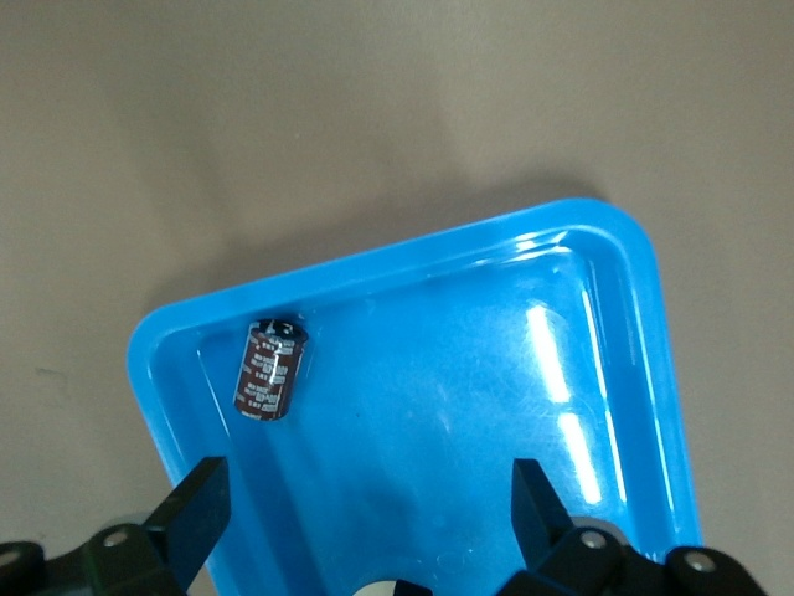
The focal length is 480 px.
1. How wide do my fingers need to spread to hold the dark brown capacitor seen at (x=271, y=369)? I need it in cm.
2.7 cm
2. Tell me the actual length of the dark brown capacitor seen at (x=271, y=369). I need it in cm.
5.1 cm
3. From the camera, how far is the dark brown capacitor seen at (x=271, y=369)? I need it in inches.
9.4 in
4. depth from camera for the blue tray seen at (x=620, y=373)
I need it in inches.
9.4 in
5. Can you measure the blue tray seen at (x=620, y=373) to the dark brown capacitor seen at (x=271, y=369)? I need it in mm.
174 mm
